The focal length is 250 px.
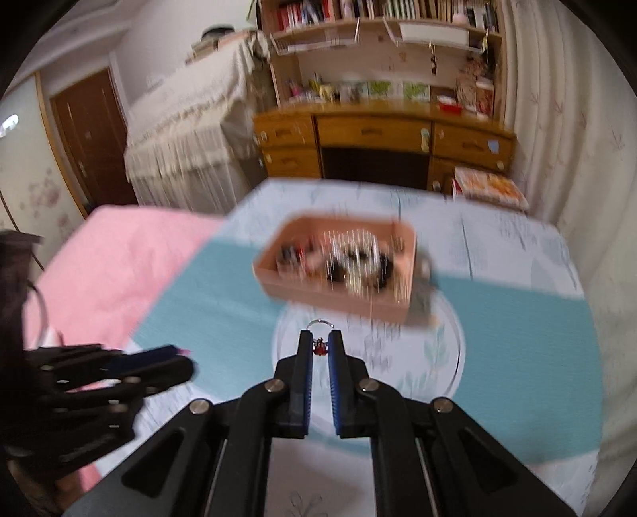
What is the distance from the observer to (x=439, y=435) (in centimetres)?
5.4

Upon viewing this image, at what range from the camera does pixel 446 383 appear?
195mm

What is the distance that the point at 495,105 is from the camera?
0.681 meters

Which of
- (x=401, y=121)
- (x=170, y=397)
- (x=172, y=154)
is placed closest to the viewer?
(x=170, y=397)

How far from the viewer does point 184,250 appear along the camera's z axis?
620 mm

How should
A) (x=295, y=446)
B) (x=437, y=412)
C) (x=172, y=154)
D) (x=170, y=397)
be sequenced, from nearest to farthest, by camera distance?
(x=437, y=412) → (x=295, y=446) → (x=170, y=397) → (x=172, y=154)

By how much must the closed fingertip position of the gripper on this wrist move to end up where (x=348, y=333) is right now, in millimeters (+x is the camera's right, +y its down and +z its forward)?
(29, 27, 123)

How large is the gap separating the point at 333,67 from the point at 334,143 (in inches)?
26.39

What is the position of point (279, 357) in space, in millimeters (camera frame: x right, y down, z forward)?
(-42, 88, 244)

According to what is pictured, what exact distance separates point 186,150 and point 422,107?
4.304ft

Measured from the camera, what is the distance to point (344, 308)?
25.3 centimetres

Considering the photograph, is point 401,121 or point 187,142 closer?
point 401,121

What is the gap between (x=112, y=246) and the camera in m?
0.755

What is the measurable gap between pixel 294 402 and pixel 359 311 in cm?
18.0

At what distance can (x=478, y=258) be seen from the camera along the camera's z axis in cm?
29.4

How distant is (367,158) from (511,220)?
96.3cm

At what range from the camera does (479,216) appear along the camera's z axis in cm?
35.7

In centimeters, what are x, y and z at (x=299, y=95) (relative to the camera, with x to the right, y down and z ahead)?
(-11.8, -103.7, 113.4)

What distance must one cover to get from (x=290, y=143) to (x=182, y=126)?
29.55 inches

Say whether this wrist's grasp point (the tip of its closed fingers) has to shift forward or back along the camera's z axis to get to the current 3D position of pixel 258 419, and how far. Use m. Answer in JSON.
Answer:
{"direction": "back", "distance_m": 0.068}

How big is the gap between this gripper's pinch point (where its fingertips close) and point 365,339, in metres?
0.129

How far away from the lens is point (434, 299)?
26.3 cm

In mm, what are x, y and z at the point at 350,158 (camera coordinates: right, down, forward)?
(166, -627, 1205)

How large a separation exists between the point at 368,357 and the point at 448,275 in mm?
154

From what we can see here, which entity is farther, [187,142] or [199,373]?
[187,142]

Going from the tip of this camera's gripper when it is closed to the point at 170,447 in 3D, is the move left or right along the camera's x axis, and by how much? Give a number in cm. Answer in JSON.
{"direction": "left", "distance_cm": 4.6}

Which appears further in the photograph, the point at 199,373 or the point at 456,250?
the point at 456,250
